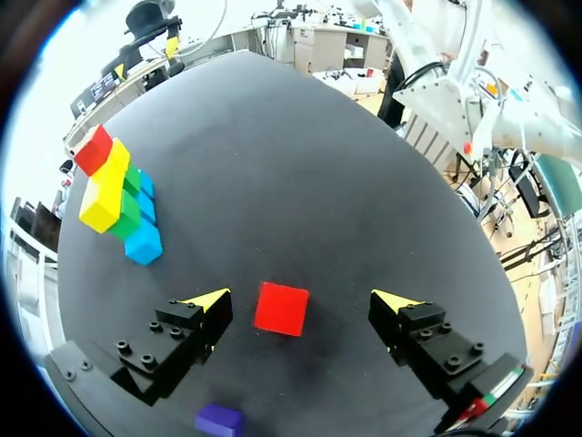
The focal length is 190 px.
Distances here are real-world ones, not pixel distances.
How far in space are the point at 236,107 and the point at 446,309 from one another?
1.270 ft

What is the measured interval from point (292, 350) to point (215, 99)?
399 mm

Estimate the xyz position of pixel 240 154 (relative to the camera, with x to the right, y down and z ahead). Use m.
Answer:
(-0.070, -0.081, 0.209)

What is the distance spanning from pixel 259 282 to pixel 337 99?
0.982 feet

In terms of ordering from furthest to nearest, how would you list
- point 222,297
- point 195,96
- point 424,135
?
point 424,135 → point 195,96 → point 222,297

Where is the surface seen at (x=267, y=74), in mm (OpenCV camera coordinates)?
(-72, -334, 332)

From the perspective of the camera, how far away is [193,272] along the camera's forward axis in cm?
14.8

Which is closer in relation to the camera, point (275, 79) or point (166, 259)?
point (166, 259)

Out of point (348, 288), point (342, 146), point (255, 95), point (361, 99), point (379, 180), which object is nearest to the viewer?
point (348, 288)

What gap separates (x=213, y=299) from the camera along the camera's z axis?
0.09 metres

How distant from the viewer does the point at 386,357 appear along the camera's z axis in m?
0.12

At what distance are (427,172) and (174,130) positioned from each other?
0.39m

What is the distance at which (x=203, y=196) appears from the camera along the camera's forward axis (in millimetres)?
183

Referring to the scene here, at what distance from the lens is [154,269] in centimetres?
14.7

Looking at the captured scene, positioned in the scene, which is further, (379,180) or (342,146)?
(342,146)

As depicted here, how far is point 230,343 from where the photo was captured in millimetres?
123

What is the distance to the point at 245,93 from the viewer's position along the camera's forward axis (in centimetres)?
28.7

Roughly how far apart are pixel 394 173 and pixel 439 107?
1.164 feet

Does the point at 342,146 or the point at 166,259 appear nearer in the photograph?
the point at 166,259

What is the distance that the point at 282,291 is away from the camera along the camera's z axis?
4.56 inches

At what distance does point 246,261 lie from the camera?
0.504 feet

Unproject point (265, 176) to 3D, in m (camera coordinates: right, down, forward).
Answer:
(-0.035, -0.048, 0.193)

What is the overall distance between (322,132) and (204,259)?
0.659 ft
